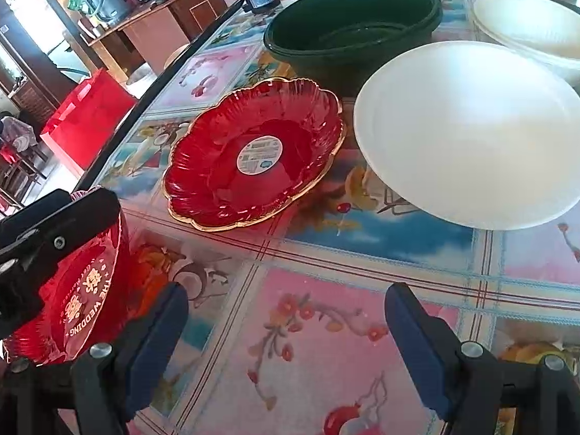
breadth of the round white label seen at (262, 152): 4 cm
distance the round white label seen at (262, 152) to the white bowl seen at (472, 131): 17 cm
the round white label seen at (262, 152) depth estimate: 27 cm
